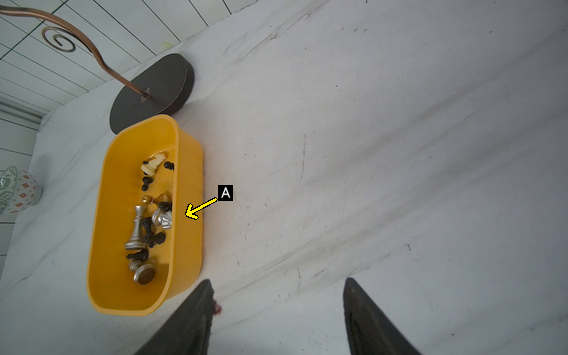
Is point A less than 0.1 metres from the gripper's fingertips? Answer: no
